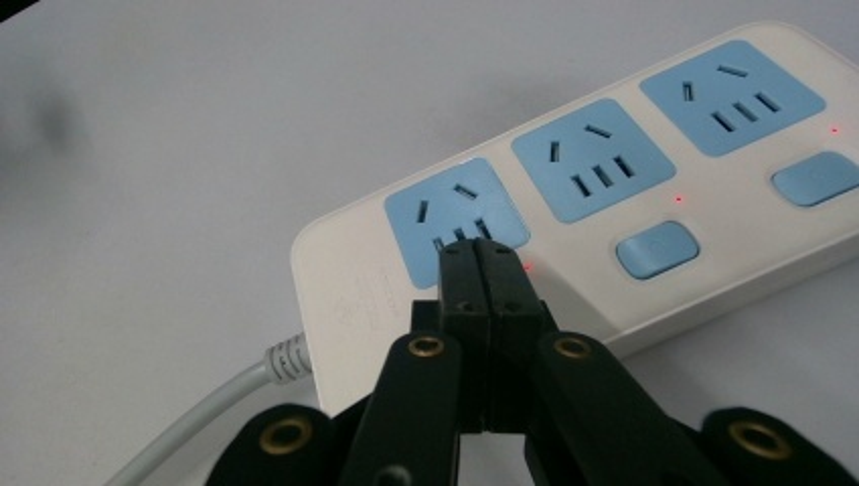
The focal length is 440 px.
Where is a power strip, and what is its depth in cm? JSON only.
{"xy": [667, 197], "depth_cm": 11.2}
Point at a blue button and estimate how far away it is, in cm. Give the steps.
Position in the image: (661, 248)
Edges: (624, 265), (690, 234)
Size in pixels = sqrt((690 - 624)^2 + (265 - 234)^2) = 73 px
True size ≈ 1.8 cm
Distance = focal length * true size / size in pixels = 440 * 1.8 / 73 = 10.8 cm
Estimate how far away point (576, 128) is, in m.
0.129
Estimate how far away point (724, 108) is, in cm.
12.1
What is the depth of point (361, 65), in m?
0.215
